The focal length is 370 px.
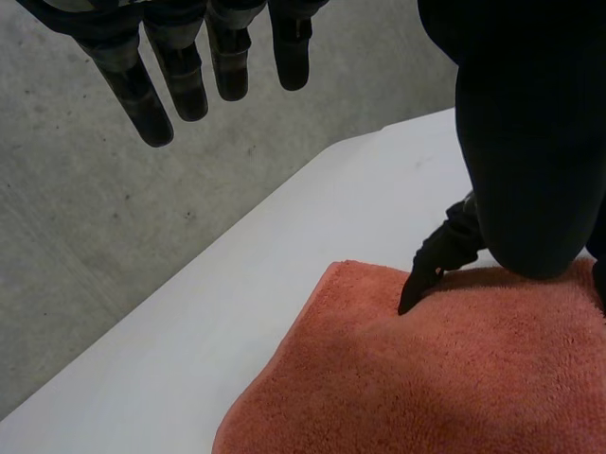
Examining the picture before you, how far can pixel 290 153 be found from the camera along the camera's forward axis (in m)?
0.911

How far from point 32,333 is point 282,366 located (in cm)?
48.4

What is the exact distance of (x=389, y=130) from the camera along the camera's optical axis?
0.813m

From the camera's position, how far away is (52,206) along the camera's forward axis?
1.946 ft

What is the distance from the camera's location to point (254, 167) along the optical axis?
0.842m

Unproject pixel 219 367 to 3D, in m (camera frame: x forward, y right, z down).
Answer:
(0.382, -0.087, 0.142)

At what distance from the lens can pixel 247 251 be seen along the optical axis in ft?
2.043

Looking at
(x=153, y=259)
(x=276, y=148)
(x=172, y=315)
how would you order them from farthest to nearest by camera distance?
(x=276, y=148)
(x=153, y=259)
(x=172, y=315)

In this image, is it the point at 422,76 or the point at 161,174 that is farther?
the point at 422,76

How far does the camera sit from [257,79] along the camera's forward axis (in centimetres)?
85.0

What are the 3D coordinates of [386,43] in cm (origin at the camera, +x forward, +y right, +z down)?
(116.5, 26.1, -59.2)

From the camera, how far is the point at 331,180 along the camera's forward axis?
0.720 meters

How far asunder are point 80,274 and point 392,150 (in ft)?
1.922

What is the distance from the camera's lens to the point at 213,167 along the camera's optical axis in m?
0.777

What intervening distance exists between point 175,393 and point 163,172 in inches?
17.79

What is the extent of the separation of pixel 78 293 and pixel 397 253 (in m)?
0.528

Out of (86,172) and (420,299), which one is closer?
(420,299)

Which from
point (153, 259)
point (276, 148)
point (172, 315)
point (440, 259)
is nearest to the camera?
point (440, 259)

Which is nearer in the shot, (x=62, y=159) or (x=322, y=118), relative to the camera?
(x=62, y=159)

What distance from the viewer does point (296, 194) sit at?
2.484 ft

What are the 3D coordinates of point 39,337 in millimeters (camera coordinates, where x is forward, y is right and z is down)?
(579, -416, 169)

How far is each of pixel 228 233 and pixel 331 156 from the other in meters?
0.303
